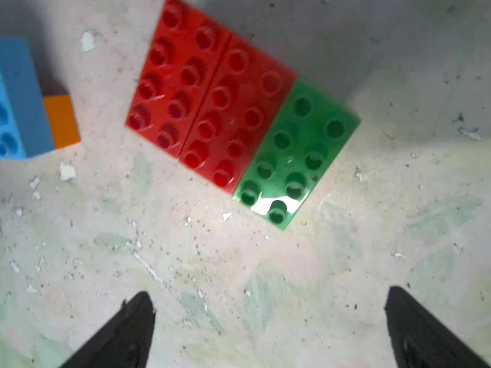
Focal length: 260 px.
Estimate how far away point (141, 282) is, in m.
0.22
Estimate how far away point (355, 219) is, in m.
0.16
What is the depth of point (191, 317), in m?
0.22
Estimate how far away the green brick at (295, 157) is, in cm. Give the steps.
Physical span ≈ 3.0 cm
Endpoints: (264, 137), (322, 175)
Span in pixels = √((322 − 264)² + (175 − 137)²) = 69 px
Distance from the camera = focal length × physical span / span in pixels = 260 × 3.0 / 69 = 11.3 cm
